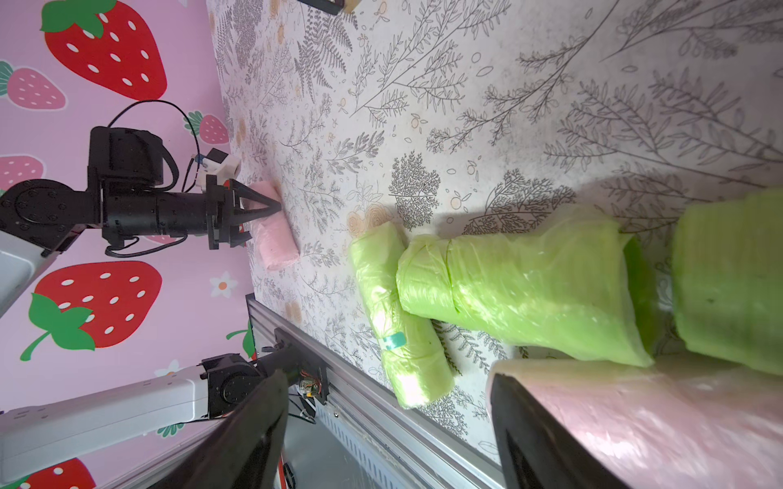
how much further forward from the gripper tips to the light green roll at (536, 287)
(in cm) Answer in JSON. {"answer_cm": 4.2}
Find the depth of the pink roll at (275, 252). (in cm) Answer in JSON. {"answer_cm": 43.0}
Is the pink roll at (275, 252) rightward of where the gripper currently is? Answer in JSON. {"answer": false}
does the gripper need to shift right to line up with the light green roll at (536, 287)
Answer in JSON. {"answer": true}
